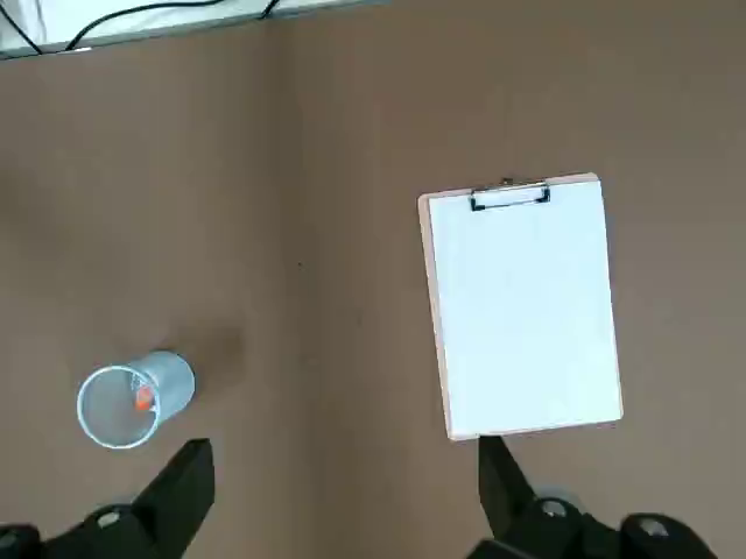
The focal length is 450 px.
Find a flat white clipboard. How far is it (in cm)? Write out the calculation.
Pixel: (525, 305)
Edge pixels: (508, 185), (538, 430)
Size in pixels = √((538 - 508)² + (430 - 185)²) = 247 px
True size ≈ 31.0 cm
Distance = focal length × true size / size in pixels = 450 × 31.0 / 247 = 56.5 cm
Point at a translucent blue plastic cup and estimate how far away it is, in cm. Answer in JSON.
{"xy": [132, 401], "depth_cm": 53.8}
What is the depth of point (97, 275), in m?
0.57
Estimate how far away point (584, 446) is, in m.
0.57
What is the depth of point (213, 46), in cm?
55.6
